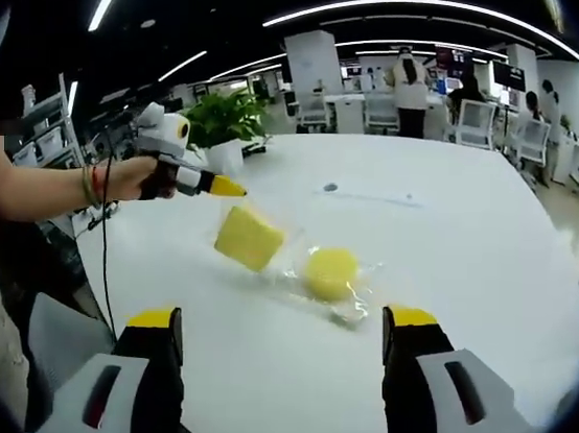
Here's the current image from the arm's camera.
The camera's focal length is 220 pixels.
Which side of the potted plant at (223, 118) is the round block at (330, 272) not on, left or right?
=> Left.
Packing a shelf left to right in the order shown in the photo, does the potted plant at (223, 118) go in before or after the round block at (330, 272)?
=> Before.
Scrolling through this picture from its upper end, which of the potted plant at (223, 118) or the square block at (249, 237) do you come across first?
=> The potted plant.
